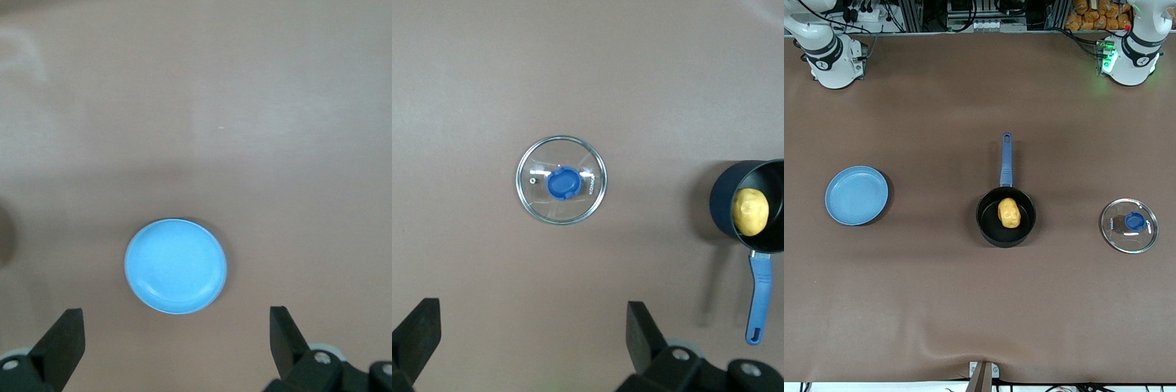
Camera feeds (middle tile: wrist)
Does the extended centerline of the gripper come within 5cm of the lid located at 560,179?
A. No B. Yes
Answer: A
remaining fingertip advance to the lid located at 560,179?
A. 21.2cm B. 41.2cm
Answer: B
